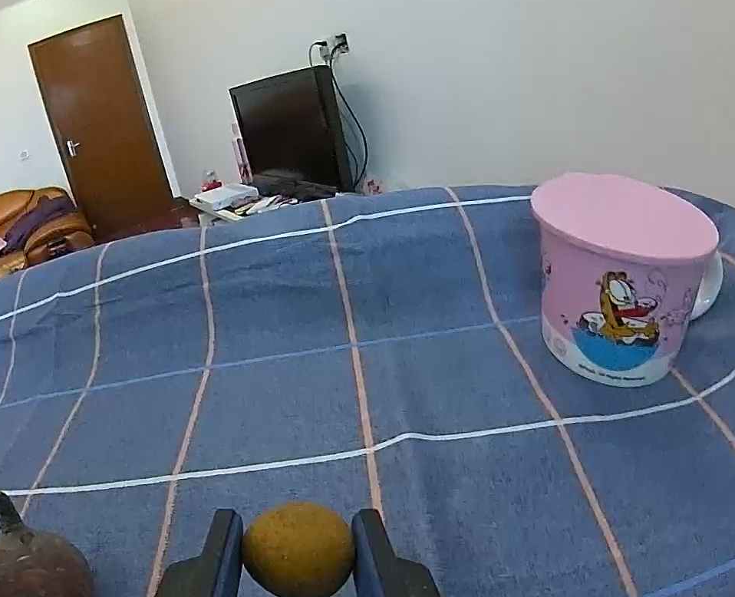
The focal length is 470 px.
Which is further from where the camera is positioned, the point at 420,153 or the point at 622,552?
the point at 420,153

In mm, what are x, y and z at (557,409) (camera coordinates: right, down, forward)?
(92, 48, 208)

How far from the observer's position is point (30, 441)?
223mm

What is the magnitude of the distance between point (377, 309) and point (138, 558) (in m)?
0.197

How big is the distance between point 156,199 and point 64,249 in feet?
4.704

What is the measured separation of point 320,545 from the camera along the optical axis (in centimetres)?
9.5

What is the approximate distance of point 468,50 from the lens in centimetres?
107.2

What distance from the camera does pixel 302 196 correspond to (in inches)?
69.04

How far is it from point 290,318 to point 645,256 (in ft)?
0.682

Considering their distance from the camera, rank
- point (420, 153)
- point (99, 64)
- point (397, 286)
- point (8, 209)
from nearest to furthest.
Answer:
point (397, 286) → point (420, 153) → point (8, 209) → point (99, 64)

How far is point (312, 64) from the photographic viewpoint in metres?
1.571

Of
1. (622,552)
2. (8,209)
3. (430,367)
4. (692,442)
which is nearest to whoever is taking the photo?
(622,552)

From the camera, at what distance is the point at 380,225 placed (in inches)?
12.18

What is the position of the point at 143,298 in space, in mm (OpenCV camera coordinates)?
(-155, -4, 305)

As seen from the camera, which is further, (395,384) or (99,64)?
(99,64)

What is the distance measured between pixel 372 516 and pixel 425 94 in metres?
1.344

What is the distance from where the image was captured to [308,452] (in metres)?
0.198

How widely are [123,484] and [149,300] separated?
0.494ft

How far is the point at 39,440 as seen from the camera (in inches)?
8.79

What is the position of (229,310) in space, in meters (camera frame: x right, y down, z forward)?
(-0.090, 0.006, 0.299)

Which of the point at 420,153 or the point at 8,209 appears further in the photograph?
the point at 8,209

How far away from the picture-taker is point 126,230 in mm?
3881

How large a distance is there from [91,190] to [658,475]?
4.431 m
